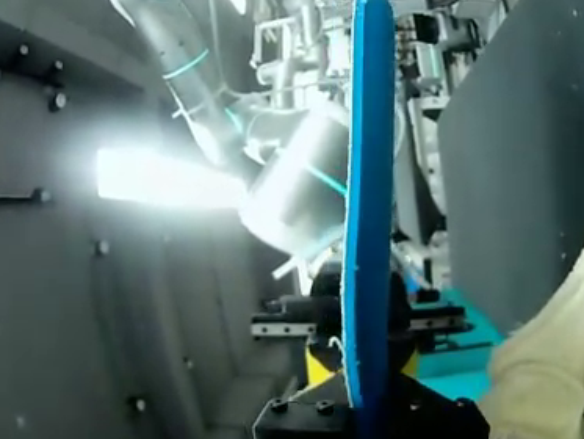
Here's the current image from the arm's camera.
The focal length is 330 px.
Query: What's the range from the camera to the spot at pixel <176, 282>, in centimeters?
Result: 335
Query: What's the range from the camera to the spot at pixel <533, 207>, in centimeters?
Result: 26
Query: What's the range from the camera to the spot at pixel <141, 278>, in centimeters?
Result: 286
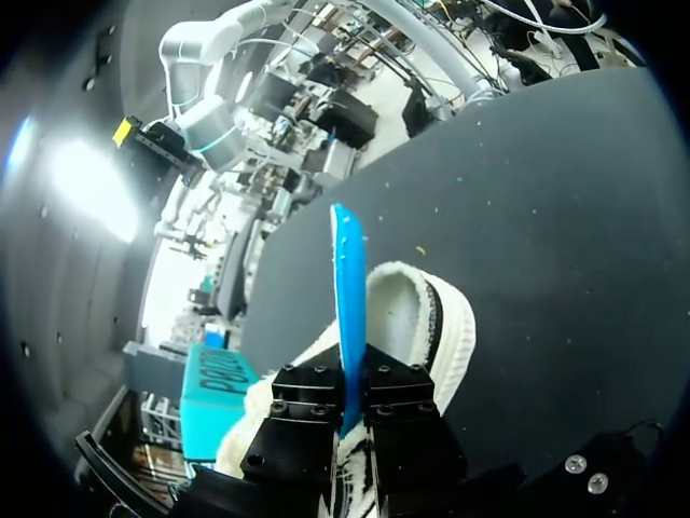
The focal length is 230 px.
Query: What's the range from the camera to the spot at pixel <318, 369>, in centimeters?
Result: 8
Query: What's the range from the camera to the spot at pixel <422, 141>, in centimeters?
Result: 22
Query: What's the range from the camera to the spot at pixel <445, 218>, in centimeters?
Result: 17
